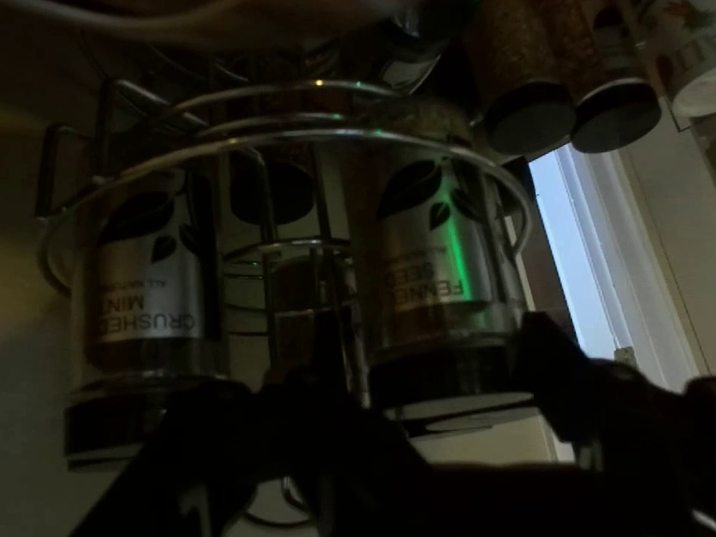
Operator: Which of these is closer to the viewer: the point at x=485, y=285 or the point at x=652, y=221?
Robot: point at x=485, y=285
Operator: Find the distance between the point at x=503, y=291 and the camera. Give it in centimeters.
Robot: 14.5
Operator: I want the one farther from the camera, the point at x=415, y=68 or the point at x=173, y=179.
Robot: point at x=415, y=68
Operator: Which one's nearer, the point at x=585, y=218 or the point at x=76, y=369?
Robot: point at x=76, y=369
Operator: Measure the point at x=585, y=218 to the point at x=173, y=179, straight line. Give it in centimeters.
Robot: 132.1
